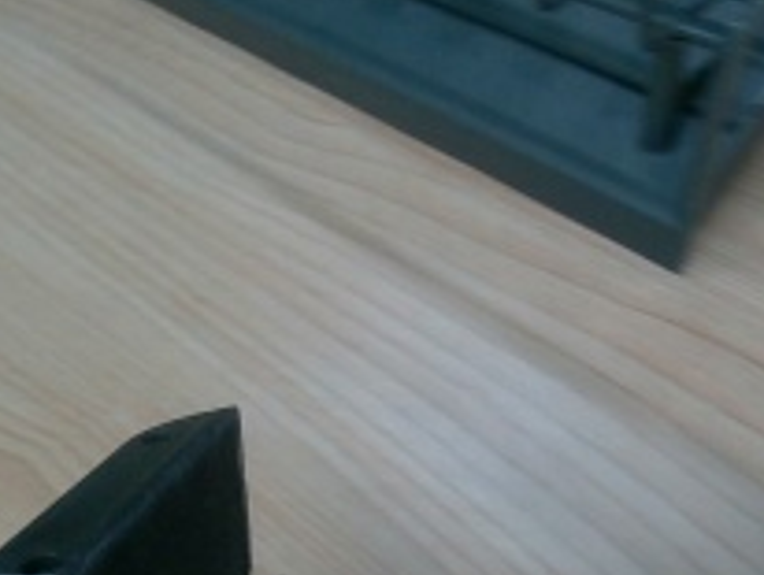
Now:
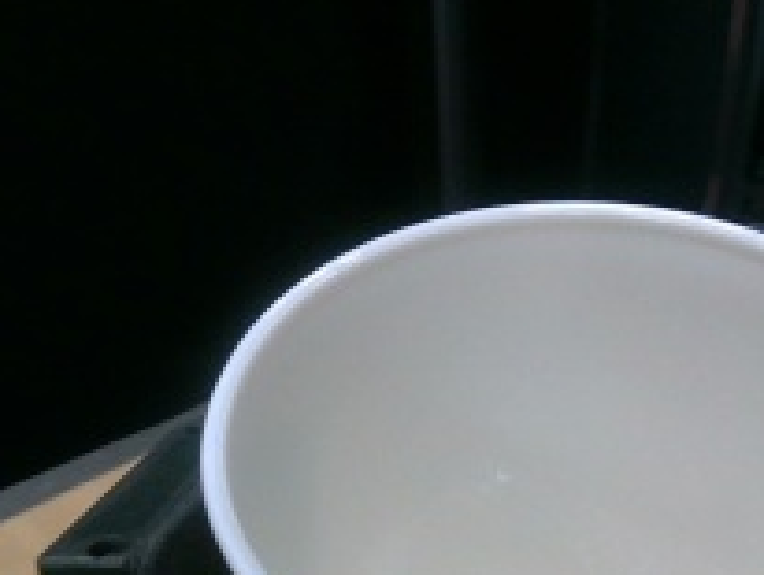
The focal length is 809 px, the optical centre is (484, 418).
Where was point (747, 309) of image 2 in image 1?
out of view
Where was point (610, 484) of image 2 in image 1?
out of view
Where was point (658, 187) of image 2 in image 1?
out of view
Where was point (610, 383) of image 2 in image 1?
out of view
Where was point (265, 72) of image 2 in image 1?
out of view
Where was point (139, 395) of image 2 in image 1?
out of view
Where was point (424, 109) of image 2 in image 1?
out of view
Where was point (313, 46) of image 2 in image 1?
out of view
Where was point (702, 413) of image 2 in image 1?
out of view
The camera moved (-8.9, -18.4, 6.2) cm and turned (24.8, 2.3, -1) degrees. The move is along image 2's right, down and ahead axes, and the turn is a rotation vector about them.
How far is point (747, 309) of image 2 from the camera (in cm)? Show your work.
Match in image 1: out of view, so can't triangulate
Estimated depth ≈ 9.6 cm
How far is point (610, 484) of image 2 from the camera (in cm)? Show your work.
Match in image 1: out of view, so can't triangulate
Estimated depth ≈ 12.8 cm
